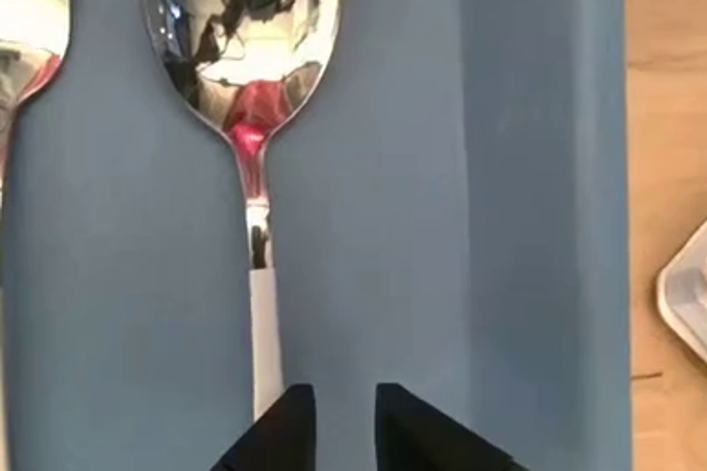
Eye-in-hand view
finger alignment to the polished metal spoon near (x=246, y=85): left by 1.9 cm, then up by 5.4 cm
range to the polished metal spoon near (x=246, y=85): 10.5 cm
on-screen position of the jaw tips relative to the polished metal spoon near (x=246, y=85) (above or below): below
